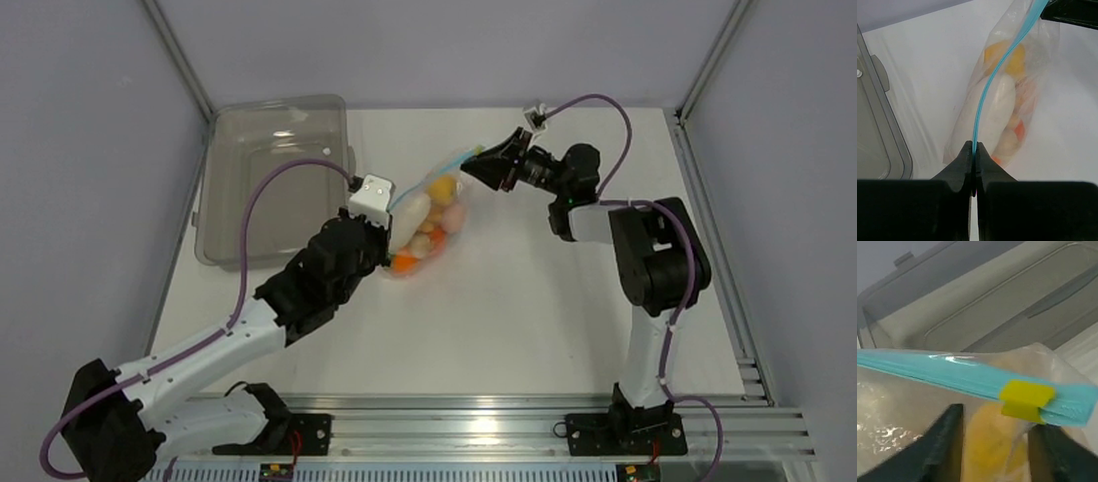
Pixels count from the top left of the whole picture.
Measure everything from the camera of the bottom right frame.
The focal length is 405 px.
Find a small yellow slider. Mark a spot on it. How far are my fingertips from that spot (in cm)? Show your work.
Where the fingertips would meet: pixel (994, 413), depth ~ 14.9 cm
Small yellow slider: pixel (1028, 399), depth ~ 13.3 cm
Ahead = object depth - fingertip depth = 13.3 - 14.9 = -1.6 cm
Right of the fingertips ~ 1.1 cm
Down from the fingertips ~ -0.7 cm
Distance = sqrt(ahead**2 + right**2 + down**2) = sqrt((-1.6)**2 + 1.1**2 + (-0.7)**2) = 2.1 cm
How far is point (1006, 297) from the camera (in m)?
0.614
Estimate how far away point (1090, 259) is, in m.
0.601
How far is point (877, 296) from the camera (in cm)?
61.7
